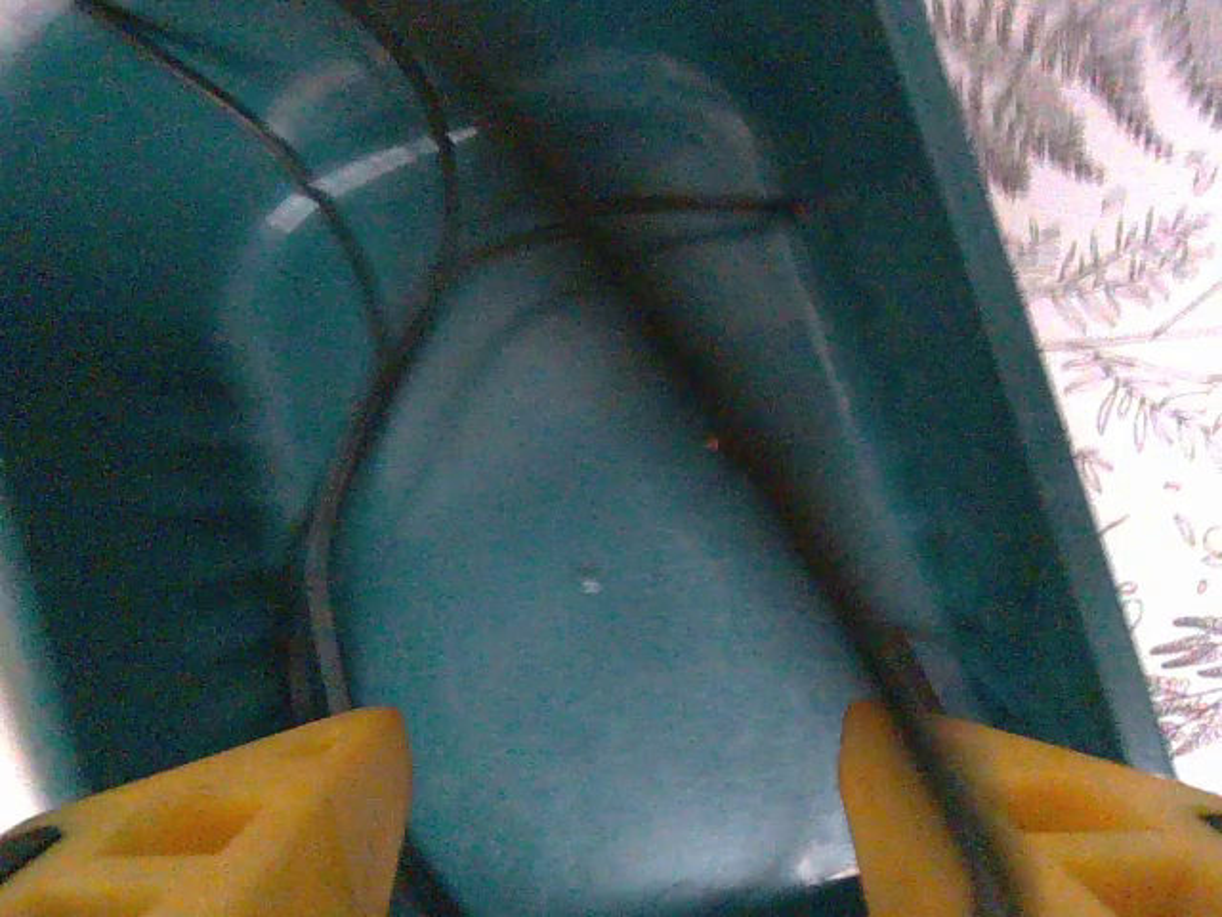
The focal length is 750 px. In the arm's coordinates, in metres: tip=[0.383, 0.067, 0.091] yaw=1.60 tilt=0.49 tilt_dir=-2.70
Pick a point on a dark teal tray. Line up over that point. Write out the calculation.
Dark teal tray: at (1012, 363)
Spot straight below the gripper: (692, 620)
Gap right in the picture ≈ 0.049 m
Gap up in the picture ≈ 0.048 m
Picture right, in the arm's axes = (cos(yaw), sin(yaw)) = (cos(1.60), sin(1.60)) = (-0.029, 1.000)
Picture up, in the arm's axes = (-sin(yaw), cos(yaw)) = (-1.000, -0.029)
Move = gap right × picture right + gap up × picture up = 0.049 × (-0.029, 1.000) + 0.048 × (-1.000, -0.029) = (-0.049, 0.048) m
New position = tip + move = (0.383, 0.067) + (-0.049, 0.048) = (0.334, 0.115) m
Length of the move = √((-0.049)² + 0.048²) = 0.069 m
Lined up before moving (within 0.02 m)? 0.069 ≥ 0.02, so no
